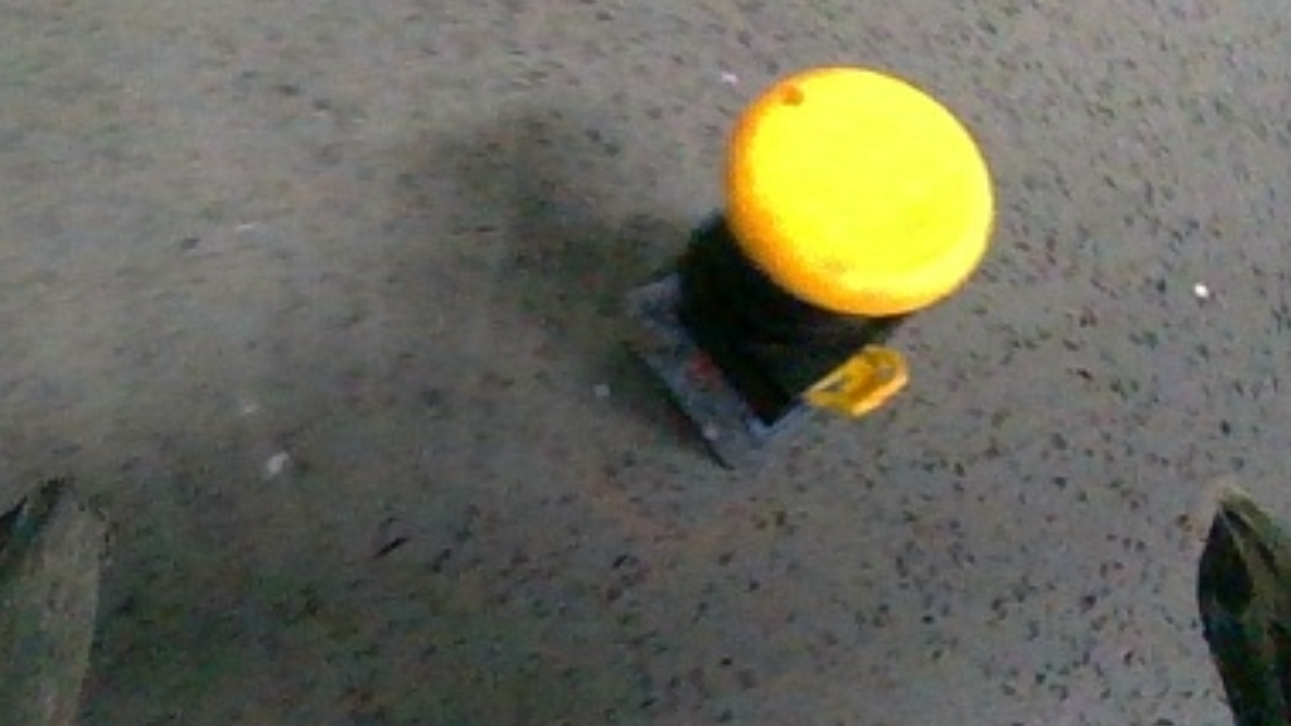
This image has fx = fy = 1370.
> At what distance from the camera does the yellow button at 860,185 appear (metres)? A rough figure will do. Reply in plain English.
The range from the camera to the yellow button at 860,185 is 0.18 metres.
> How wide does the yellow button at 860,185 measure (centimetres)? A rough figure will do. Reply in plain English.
The real width of the yellow button at 860,185 is roughly 3 centimetres.
